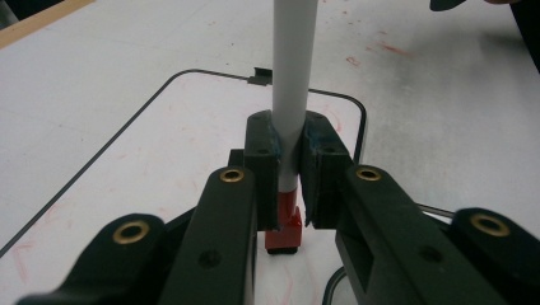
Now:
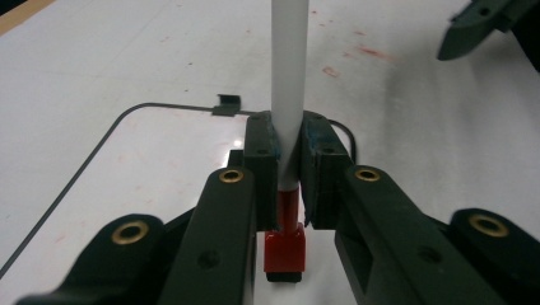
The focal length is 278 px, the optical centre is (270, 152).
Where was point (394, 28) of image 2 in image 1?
[415, 31]
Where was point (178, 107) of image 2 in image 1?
[220, 75]
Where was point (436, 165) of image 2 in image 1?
[433, 139]
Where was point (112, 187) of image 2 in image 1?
[163, 126]
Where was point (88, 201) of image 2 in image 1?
[144, 134]
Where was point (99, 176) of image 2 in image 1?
[153, 117]
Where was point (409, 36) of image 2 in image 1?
[428, 39]
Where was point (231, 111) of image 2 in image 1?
[264, 81]
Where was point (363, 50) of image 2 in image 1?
[384, 46]
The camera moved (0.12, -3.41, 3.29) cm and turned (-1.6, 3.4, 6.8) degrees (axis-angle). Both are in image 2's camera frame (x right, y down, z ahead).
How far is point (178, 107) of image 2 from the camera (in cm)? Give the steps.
In image 1: (220, 75)
Lens distortion: small
Corrected for the turn = (220, 75) rotated by (1.6, -3.4, -6.8) degrees = (193, 73)
Shift in y = 73 − 107 = -34 px
Pixels from centre = 73 − 152 = -79 px
Depth = (focal length × move down − pixels from centre × move ahead) / shift = (278 × (-3.41) − (-79) × 3.29) / (-34) = (-947.98 − (-259.91)) / (-34) = -688.07 / (-34) = 20.2 cm
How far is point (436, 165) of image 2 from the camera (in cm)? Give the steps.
In image 1: (433, 139)
Lens distortion: small
Corrected for the turn = (433, 139) rotated by (1.6, -3.4, -6.8) degrees = (409, 114)
Shift in y = 114 − 165 = -51 px
Pixels from centre = 114 − 152 = -38 px
Depth = (focal length × move down − pixels from centre × move ahead) / shift = (278 × (-3.41) − (-38) × 3.29) / (-51) = (-947.98 − (-125.02)) / (-51) = -822.96 / (-51) = 16.1 cm
